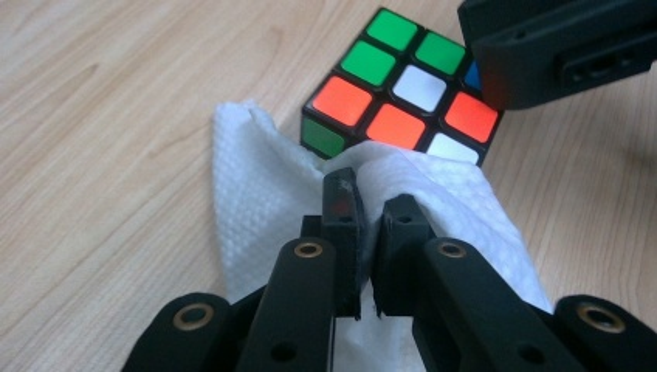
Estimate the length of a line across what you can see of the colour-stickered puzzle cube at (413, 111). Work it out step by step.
Real size ~ 5.4 cm
Edges: (332, 71), (487, 149)
Apparent size = sqrt((487 - 332)**2 + (149 - 71)**2) = 174 px
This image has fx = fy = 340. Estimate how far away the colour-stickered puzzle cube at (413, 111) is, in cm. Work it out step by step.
Depth = focal length * real size / apparent size = 340 * 5.4 / 174 = 10.6 cm
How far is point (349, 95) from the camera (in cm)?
10.5
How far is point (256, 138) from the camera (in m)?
0.14
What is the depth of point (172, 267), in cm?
13.4
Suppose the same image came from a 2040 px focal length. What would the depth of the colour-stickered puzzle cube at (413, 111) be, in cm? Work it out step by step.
Depth = focal length * real size / apparent size = 2040 * 5.4 / 174 = 63.3 cm
